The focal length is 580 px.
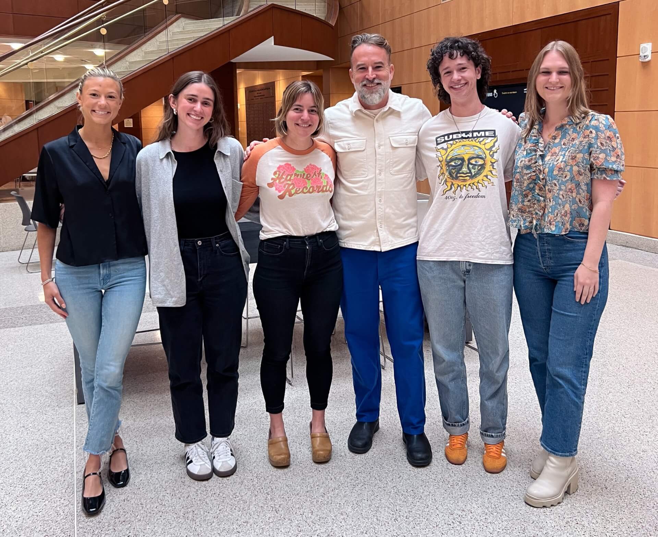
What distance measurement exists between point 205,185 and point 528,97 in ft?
4.29

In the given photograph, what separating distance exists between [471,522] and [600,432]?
1047 mm

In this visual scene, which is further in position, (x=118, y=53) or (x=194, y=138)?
(x=118, y=53)

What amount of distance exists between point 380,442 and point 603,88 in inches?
249

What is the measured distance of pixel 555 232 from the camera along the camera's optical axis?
2139 millimetres

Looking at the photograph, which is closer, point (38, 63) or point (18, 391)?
point (18, 391)

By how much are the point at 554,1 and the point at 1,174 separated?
802cm

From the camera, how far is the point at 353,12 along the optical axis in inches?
493

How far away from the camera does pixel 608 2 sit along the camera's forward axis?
7035 mm

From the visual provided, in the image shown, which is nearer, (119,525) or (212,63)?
(119,525)

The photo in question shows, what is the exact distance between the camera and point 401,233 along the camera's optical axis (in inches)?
98.7

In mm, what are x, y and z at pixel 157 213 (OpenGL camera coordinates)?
(-671, 214, -2270)

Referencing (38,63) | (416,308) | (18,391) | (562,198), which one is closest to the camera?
(562,198)

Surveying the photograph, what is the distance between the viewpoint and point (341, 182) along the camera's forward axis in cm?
256

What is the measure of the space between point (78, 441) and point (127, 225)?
123 cm

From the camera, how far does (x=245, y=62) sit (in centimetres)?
1379

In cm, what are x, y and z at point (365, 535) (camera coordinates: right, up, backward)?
(13, -96, -209)

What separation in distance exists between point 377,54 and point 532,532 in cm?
194

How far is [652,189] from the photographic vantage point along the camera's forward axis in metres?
6.84

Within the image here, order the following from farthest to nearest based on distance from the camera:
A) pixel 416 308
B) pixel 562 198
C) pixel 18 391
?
pixel 18 391 > pixel 416 308 > pixel 562 198

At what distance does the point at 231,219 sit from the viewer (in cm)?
238

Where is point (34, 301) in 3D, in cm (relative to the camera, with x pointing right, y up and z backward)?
(-284, -32, -557)

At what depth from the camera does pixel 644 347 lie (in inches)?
152
